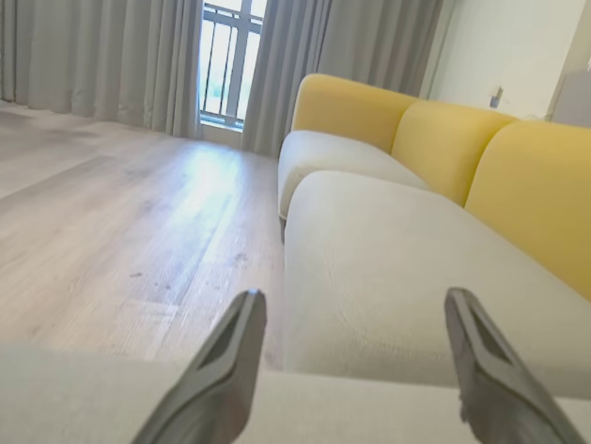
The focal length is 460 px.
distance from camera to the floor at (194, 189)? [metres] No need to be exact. 2.31 metres
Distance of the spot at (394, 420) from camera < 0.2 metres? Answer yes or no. No
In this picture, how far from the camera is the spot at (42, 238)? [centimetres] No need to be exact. 146 centimetres
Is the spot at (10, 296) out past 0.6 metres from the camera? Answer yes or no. Yes
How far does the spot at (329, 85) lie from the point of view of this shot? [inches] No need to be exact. 108 inches
